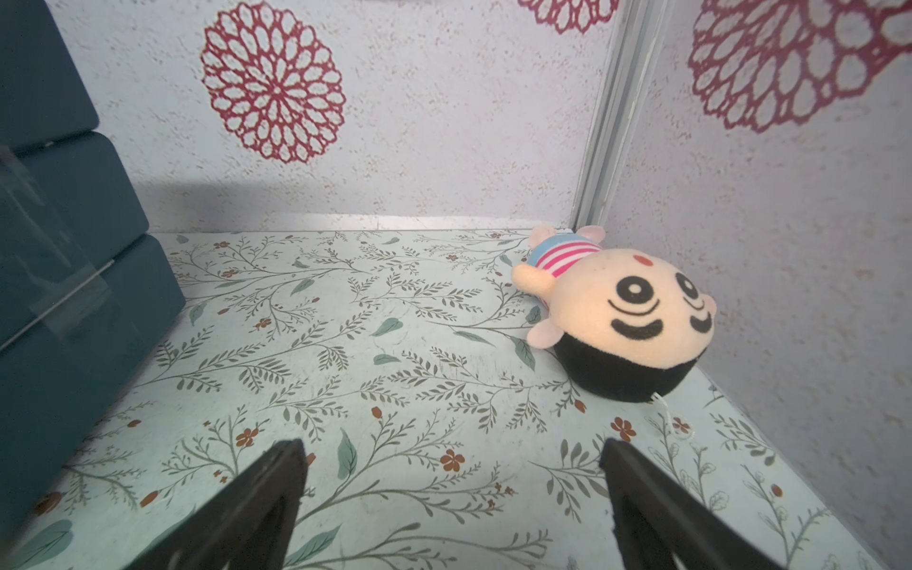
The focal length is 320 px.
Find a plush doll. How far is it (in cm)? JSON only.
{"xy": [628, 317], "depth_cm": 21.4}
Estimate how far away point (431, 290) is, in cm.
36.1
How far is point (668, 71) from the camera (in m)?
0.361
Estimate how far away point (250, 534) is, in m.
0.076
